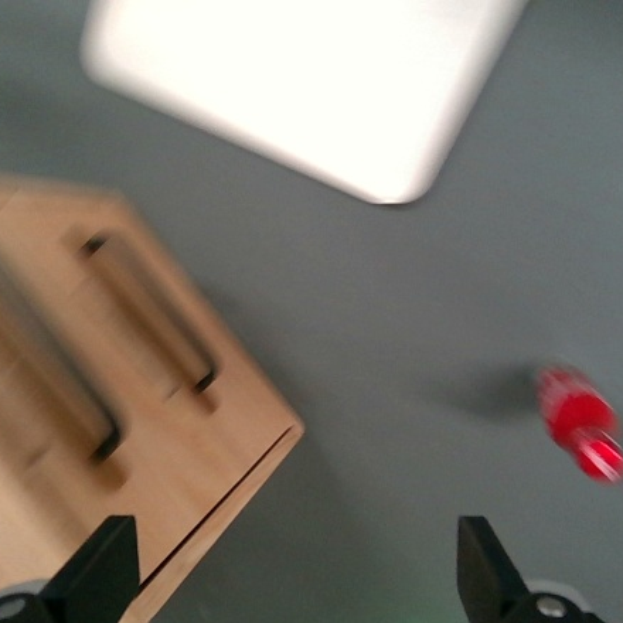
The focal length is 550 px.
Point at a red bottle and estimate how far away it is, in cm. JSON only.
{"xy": [581, 421], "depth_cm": 43.0}
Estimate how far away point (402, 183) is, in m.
0.530
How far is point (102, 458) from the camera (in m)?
0.352
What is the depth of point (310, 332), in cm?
58.5
